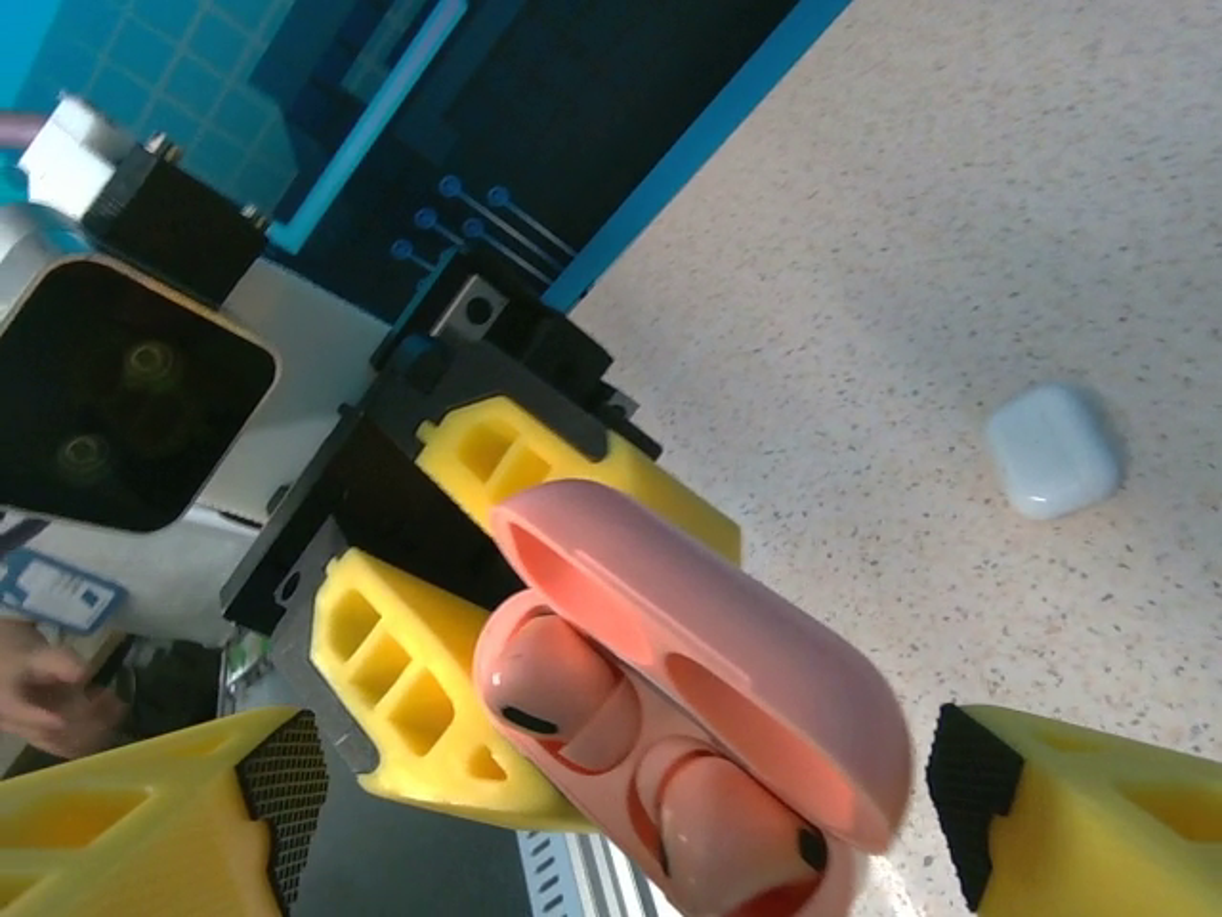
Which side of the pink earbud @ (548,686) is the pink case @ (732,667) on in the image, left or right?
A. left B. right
B
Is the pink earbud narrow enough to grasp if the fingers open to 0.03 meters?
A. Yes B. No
A
